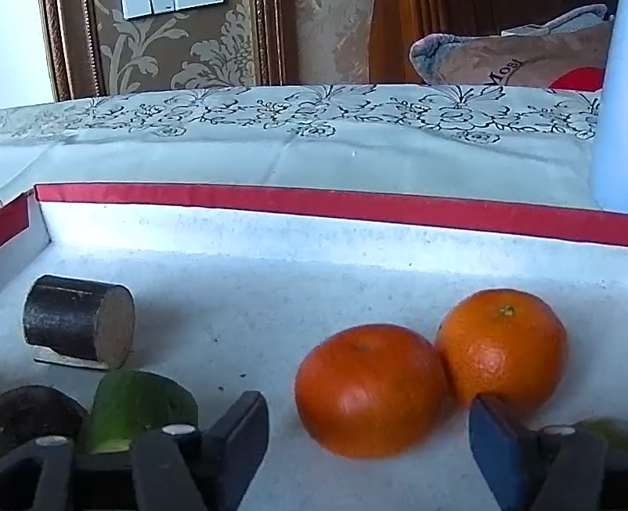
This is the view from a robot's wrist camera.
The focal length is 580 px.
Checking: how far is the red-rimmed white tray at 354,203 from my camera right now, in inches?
That's 10.0in.

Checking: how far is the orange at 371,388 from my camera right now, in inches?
That's 6.1in.

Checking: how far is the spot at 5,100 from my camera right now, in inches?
That's 32.5in.

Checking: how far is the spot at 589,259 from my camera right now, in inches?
That's 9.1in.

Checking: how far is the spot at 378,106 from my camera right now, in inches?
That's 18.9in.

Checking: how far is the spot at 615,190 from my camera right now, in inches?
That's 11.6in.

